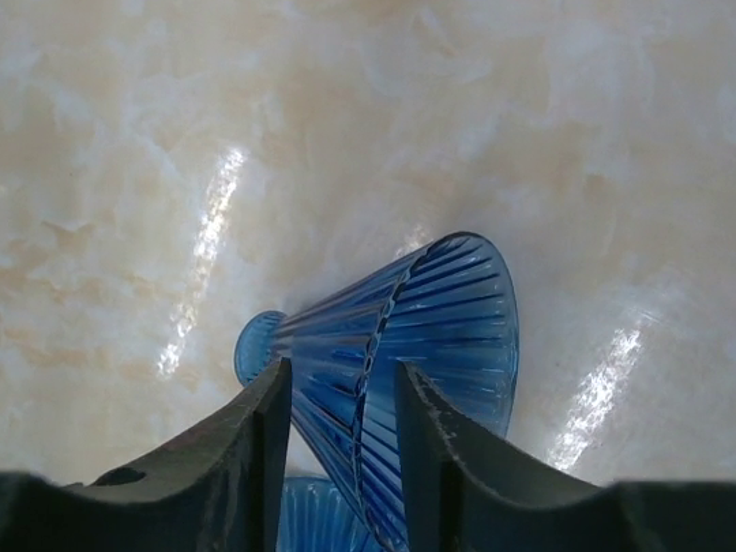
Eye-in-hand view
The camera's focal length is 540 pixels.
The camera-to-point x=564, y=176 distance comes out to 18 cm.
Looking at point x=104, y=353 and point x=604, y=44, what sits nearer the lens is point x=604, y=44.
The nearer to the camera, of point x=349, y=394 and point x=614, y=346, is point x=349, y=394.
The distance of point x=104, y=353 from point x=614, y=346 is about 21 cm.
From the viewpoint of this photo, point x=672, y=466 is 18 cm away.
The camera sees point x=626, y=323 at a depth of 18 cm.
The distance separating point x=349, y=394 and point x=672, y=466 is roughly 13 cm.
